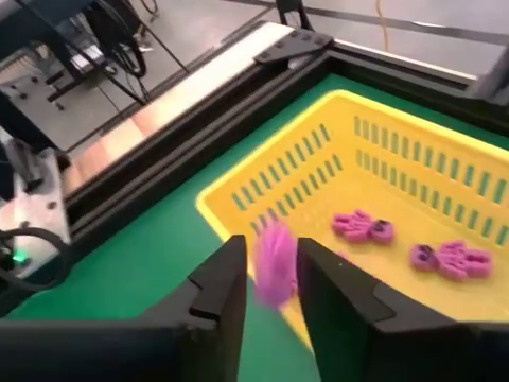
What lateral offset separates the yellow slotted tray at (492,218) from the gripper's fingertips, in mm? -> It's 107 mm to the right.
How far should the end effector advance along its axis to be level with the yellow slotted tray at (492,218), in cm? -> Around 5 cm to go.
